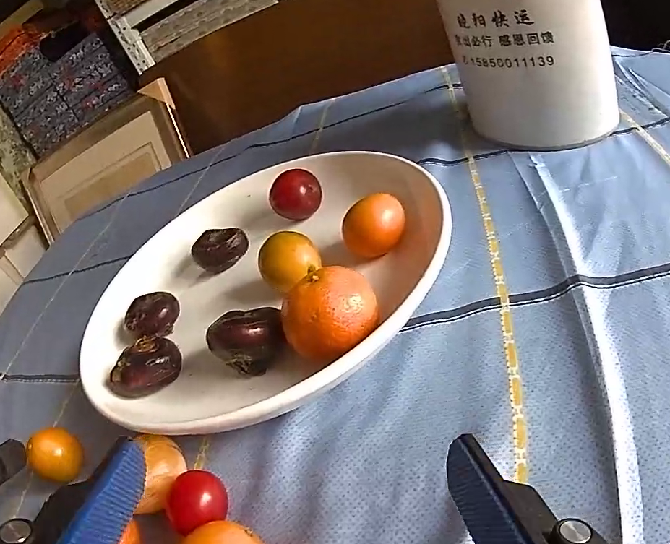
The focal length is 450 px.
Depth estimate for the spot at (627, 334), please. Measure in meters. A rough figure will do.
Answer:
approx. 0.17 meters
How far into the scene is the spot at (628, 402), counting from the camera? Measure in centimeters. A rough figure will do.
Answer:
approx. 15 centimeters
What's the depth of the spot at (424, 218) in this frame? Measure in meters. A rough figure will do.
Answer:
approx. 0.26 meters
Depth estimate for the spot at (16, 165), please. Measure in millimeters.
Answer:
approx. 1276 millimeters
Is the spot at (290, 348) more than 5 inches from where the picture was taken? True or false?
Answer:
true
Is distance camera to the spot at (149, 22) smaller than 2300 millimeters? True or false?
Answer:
true
